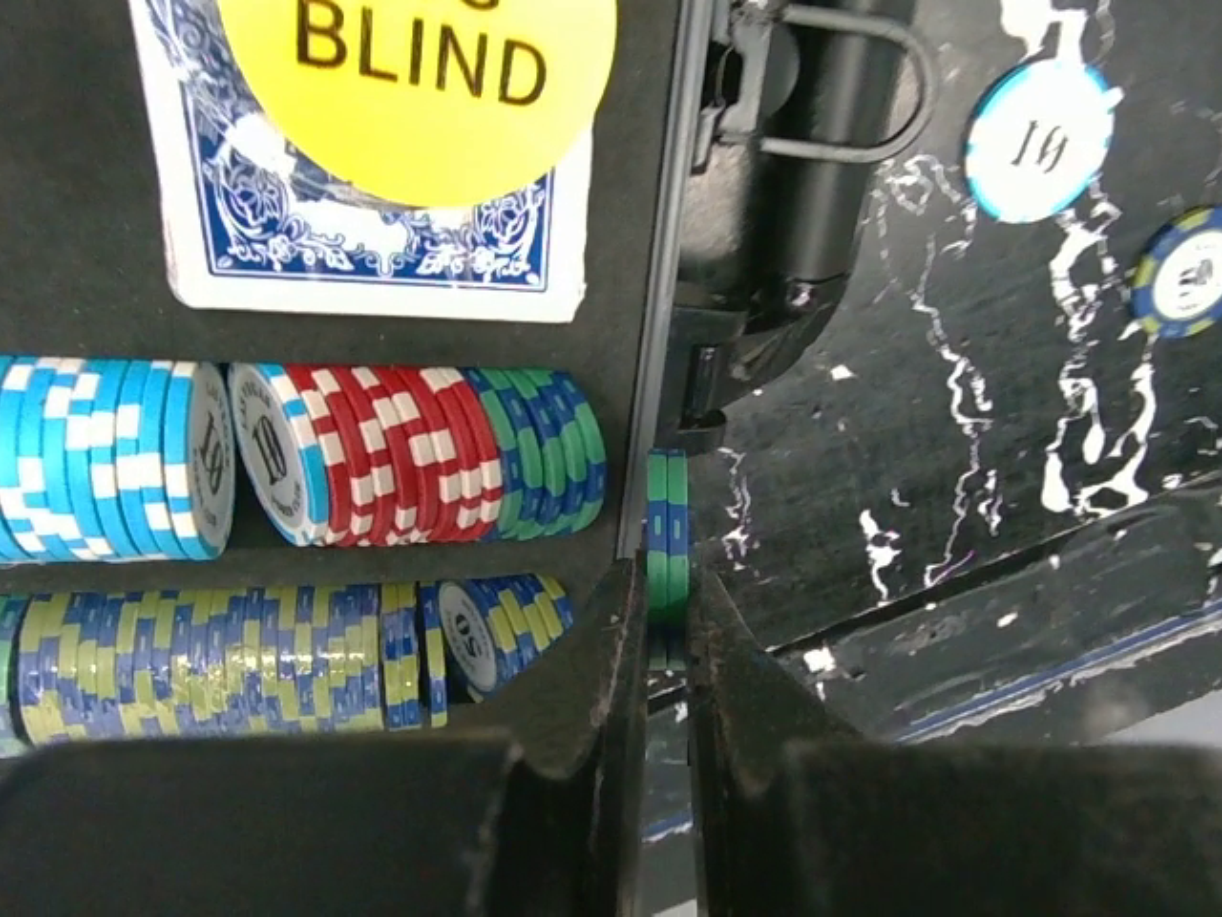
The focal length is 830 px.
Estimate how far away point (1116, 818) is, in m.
0.03
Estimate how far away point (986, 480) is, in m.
0.27
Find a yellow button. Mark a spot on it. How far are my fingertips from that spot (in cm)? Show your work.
Where the fingertips would meet: pixel (667, 565), depth ≈ 14.9 cm
Yellow button: pixel (428, 94), depth ≈ 11.1 cm
Ahead = object depth - fingertip depth = 11.1 - 14.9 = -3.8 cm
Right of the fingertips ≈ -3.2 cm
Down from the fingertips ≈ -6.8 cm
Total distance = √(ahead² + right² + down²) = √((-3.8)² + (-3.2)² + (-6.8)²) = 8.4 cm
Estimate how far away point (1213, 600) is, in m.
0.33
